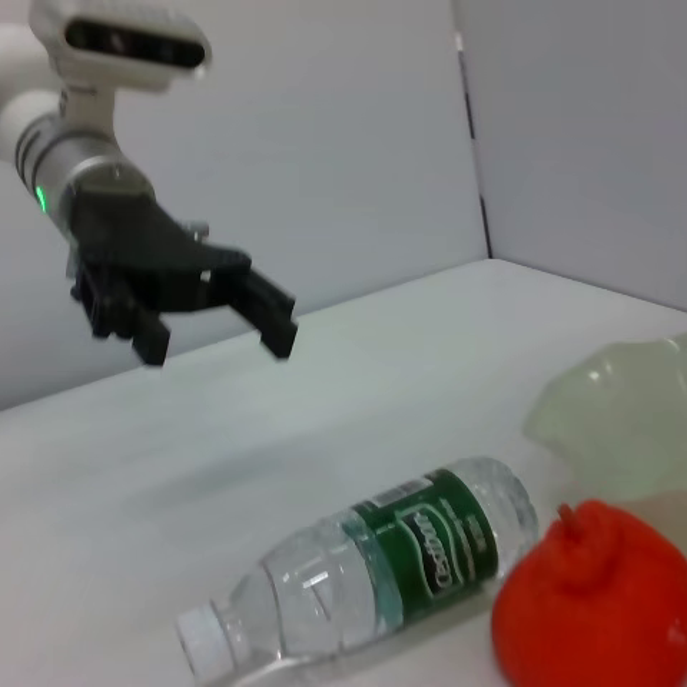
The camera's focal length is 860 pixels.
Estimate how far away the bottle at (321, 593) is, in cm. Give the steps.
True size ≈ 17.7 cm
Endpoints: (186, 656), (528, 498)
Size in the image = √((528 − 186)² + (656 − 498)²) = 377 px
Depth = focal length × true size / size in the image = 860 × 17.7 / 377 = 40.4 cm
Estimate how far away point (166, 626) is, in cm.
46.4
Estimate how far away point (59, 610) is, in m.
0.502
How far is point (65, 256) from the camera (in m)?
0.838
